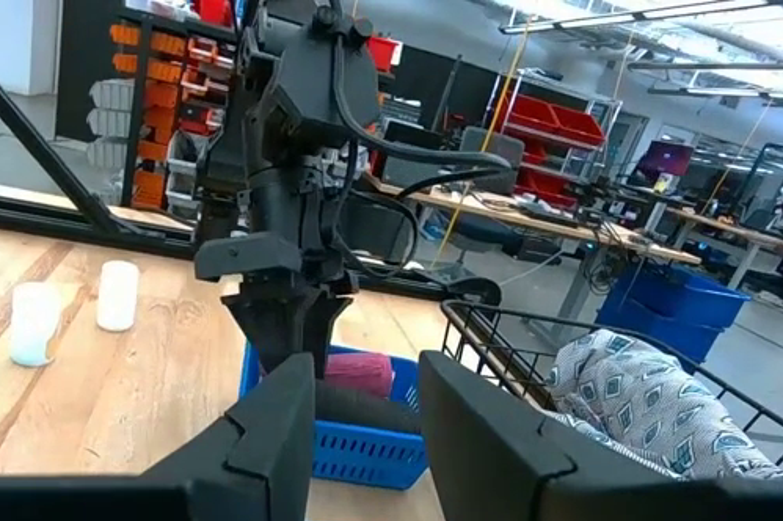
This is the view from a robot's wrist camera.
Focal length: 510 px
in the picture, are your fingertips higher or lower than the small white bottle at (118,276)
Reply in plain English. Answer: The fingertips are lower in the picture.
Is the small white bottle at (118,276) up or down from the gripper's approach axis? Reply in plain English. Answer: In gripper coordinates, the vertical direction toward the small white bottle at (118,276) is down.
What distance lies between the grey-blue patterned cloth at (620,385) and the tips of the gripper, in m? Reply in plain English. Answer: The gap between the jaw tips and the grey-blue patterned cloth at (620,385) is about 0.351 m.
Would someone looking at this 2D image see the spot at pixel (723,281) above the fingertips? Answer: Yes.
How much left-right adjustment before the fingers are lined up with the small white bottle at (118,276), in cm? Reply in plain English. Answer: The sideways correction needed to align the end effector with the small white bottle at (118,276) is 20.0 cm left.
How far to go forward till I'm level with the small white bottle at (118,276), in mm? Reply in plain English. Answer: Along where the gripper points, the separation between its tips and the small white bottle at (118,276) is 352 mm.
